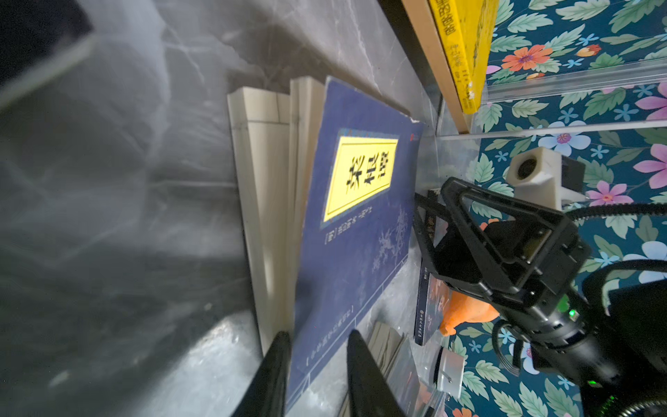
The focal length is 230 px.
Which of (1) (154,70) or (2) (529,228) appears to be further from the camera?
(2) (529,228)

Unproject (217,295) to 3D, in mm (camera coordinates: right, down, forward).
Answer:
(-41, 32, 94)

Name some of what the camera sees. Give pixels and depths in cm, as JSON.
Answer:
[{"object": "navy book", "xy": [353, 231], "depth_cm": 13.0}]

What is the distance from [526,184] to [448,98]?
0.340 feet

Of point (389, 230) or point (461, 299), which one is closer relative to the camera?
point (389, 230)

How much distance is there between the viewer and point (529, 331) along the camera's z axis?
0.635ft

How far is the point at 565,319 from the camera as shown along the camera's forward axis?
17.7 cm

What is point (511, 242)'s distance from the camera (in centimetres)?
17.1

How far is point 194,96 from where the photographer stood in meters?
0.078

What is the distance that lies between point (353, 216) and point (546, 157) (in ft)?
0.662

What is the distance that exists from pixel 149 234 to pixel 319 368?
0.105 m

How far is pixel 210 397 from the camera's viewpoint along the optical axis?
0.097 metres

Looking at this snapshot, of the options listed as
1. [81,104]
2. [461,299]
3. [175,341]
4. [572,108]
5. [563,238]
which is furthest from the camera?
[572,108]

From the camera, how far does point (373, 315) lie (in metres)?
0.218

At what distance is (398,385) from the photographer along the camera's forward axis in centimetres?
24.3

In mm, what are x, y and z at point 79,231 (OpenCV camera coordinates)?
(-63, 5, 61)

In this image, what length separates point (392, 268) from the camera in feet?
0.717

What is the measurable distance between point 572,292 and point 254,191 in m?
0.250
